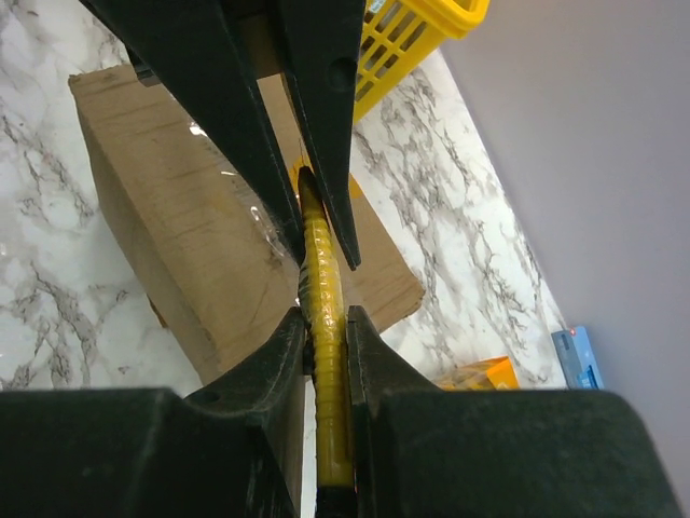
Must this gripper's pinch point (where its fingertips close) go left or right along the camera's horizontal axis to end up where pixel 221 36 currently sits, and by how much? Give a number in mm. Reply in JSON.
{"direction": "left", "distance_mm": 21}

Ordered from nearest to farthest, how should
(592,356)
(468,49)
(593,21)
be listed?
(593,21)
(592,356)
(468,49)

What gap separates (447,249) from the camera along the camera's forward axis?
0.606 meters

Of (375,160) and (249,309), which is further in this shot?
(375,160)

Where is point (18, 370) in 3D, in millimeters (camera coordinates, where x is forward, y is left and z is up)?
(351, 276, -92)

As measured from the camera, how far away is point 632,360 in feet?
1.956

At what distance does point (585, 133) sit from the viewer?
577 mm

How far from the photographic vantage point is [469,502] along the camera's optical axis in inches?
1.19

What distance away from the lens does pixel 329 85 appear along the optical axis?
109 millimetres

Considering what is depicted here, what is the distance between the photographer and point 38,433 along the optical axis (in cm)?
3.3

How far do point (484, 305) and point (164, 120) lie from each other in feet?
1.567

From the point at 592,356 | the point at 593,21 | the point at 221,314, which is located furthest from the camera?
the point at 592,356

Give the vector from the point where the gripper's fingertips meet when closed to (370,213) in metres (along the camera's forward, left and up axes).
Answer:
(0.187, -0.024, 0.058)

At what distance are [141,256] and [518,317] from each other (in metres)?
0.516

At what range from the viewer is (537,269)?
679mm

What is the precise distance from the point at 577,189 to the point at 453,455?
67.0cm

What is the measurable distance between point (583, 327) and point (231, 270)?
0.574m

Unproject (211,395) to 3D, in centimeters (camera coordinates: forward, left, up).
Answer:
(7.6, 2.5, -2.4)

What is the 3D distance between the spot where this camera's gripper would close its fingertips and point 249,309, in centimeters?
13.2

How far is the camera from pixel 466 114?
72.4cm

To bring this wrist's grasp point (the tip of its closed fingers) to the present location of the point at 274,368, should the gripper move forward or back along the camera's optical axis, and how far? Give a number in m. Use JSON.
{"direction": "back", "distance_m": 0.057}

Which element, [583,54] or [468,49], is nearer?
[583,54]

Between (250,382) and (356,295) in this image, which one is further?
(356,295)

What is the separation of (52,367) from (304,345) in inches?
13.87

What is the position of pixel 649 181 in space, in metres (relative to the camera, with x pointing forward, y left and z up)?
(0.526, -0.379, 0.100)

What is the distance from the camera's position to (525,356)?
1.991 ft

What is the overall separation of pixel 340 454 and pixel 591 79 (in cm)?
62.7
